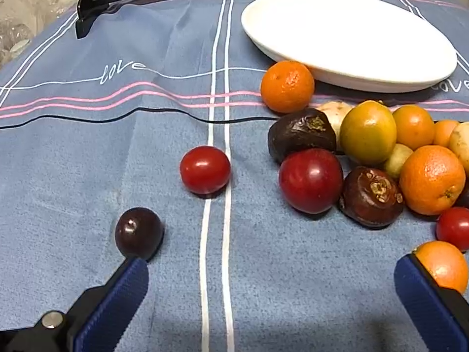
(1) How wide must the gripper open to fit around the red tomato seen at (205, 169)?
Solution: 3.3 cm
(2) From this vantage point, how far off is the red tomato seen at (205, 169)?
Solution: 18.5 cm
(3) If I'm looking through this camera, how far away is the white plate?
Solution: 33.8 cm
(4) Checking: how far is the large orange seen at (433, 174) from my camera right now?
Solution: 16.4 cm
